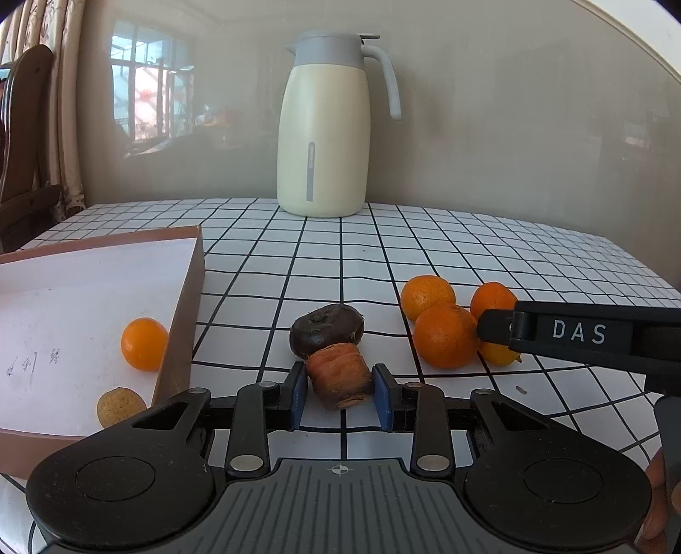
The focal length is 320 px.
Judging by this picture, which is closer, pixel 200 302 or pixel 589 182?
pixel 200 302

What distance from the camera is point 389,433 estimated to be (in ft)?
0.477

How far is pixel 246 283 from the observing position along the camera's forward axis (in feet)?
0.869

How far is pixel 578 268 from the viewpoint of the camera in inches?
14.10

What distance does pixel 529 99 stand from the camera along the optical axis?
43.8cm

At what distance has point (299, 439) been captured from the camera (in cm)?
13.9

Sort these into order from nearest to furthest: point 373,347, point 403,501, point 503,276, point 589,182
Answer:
point 403,501, point 373,347, point 503,276, point 589,182

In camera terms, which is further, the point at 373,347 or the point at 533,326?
the point at 373,347

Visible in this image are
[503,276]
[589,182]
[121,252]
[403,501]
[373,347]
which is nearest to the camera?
[403,501]

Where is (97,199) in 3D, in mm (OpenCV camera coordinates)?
(-538, -210, 528)

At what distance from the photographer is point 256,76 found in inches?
17.25

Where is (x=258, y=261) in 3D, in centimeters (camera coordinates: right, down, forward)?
(-8.0, -3.2, 30.2)

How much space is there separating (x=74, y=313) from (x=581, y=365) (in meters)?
0.406

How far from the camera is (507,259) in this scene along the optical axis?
355 millimetres

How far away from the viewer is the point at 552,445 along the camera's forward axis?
5.8cm

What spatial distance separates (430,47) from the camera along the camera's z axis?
1.339 feet

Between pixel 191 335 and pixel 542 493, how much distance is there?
0.197 meters

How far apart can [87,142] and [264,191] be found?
44.1 cm

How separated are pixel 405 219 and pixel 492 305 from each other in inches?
10.95

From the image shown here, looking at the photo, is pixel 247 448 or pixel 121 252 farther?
pixel 121 252

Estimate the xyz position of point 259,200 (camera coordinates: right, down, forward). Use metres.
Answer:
(-0.136, -0.157, 0.503)

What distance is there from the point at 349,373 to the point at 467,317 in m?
0.084

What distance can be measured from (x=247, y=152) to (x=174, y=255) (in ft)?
1.100
